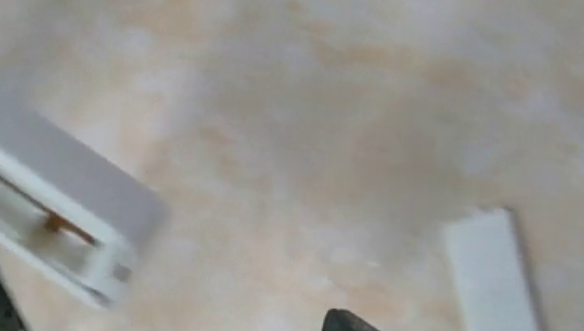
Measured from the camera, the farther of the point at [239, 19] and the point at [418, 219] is the point at [239, 19].
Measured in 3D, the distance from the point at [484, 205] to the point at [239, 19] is 0.152m.
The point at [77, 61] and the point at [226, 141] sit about 0.140m from each other.
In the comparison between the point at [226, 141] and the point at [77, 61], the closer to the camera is the point at [226, 141].
